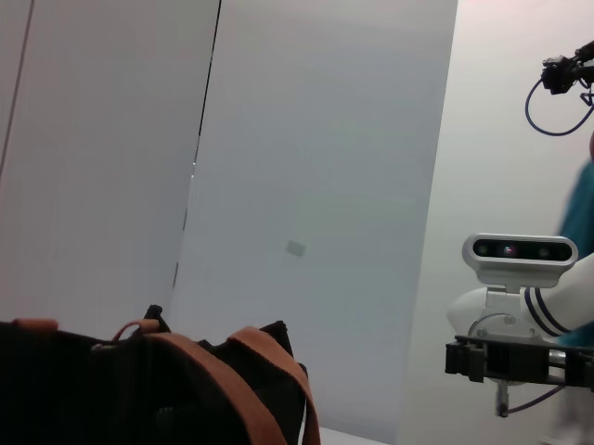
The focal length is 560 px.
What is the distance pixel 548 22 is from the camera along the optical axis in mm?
907

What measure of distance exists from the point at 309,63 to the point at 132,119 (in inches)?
13.05

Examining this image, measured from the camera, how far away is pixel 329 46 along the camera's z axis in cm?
97.2

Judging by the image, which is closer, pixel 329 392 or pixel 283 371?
pixel 283 371

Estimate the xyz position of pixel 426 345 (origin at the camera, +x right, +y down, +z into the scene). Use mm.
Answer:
(213, 190, 894)

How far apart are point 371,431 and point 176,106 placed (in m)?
0.604

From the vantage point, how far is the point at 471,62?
92.7cm

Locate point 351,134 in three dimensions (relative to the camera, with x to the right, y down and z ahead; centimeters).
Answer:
(10.1, -15.2, 94.9)

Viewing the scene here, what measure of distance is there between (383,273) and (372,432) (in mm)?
249

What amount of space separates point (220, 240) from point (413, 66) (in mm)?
437

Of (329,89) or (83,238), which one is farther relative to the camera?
(329,89)

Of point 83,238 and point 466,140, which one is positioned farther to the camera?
point 466,140

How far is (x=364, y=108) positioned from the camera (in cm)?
95.0

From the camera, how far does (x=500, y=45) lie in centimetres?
92.0

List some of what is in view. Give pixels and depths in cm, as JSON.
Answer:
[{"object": "strap", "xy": [280, 356], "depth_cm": 38.7}]

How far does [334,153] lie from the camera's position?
95.1 cm

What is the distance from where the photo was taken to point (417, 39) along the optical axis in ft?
3.106

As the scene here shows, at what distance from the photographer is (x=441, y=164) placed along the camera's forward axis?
920 mm
